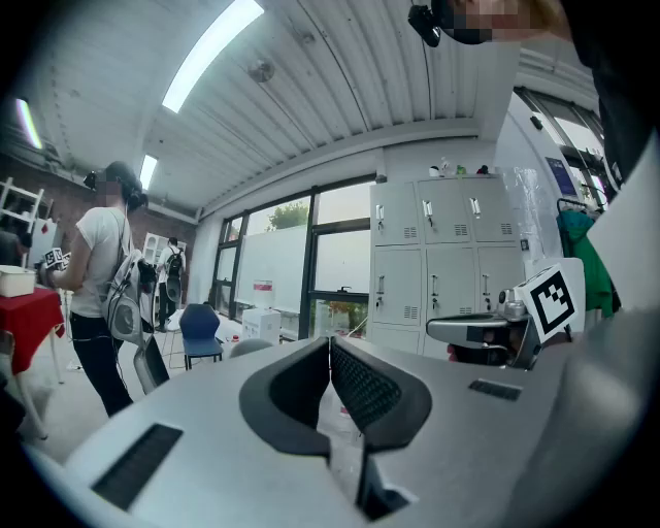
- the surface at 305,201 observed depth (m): 2.4
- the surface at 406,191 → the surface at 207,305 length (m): 2.3
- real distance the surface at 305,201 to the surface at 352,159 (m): 1.0
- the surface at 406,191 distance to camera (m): 0.9
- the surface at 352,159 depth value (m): 1.7
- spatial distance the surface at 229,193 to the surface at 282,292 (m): 2.3
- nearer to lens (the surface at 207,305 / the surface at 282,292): surface at 207,305
